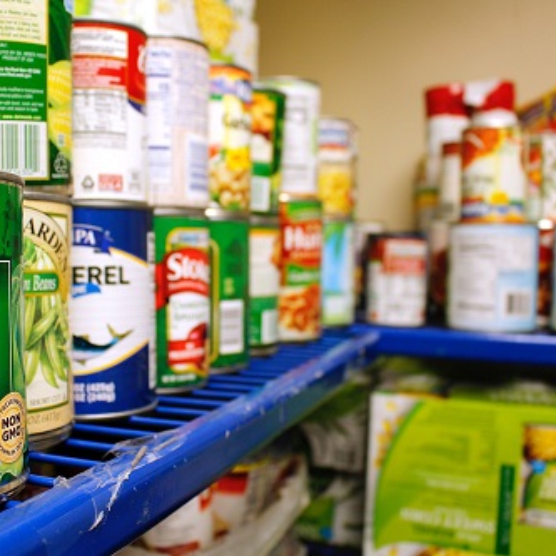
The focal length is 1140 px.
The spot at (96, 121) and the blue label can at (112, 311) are 9.0 centimeters apart.
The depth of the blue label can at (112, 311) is 53.1 centimeters.
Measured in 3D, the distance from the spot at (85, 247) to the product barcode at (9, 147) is 7.1 centimeters.
